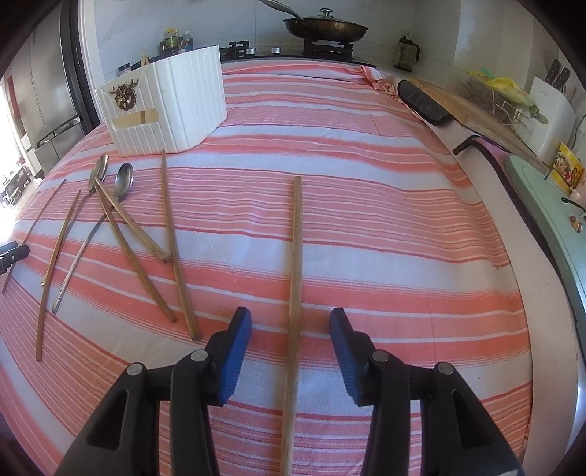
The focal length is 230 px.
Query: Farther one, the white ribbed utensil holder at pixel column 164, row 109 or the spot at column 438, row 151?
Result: Probably the spot at column 438, row 151.
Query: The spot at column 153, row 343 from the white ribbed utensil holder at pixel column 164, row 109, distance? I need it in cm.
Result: I'd say 23.7cm.
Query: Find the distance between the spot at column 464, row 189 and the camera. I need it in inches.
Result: Somewhere near 7.8in.
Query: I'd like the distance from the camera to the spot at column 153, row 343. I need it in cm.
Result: 11.3cm.
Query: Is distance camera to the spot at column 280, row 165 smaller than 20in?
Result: yes
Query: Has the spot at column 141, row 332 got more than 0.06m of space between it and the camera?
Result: yes
